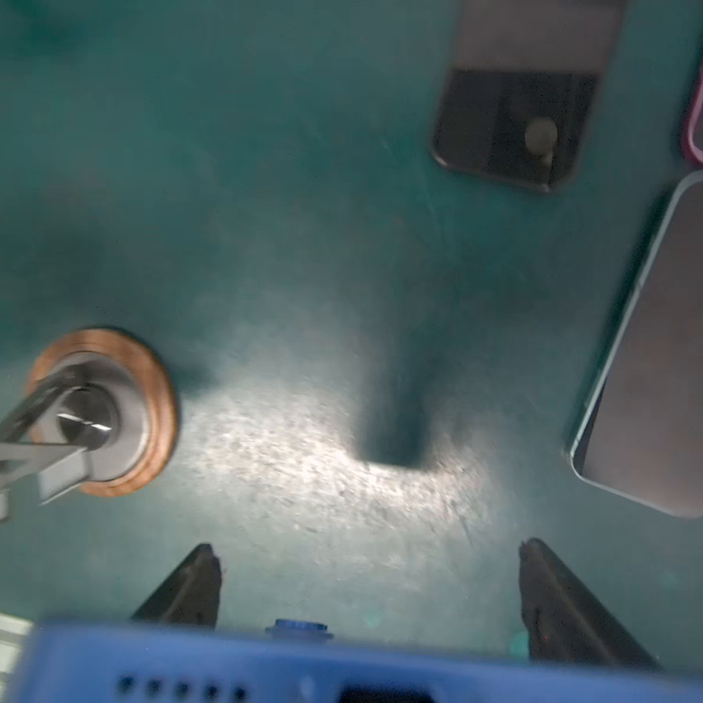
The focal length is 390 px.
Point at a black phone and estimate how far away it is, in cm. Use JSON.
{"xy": [532, 52], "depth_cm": 19.1}
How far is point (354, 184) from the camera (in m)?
0.207
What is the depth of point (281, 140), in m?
0.209
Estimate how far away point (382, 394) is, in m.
0.218
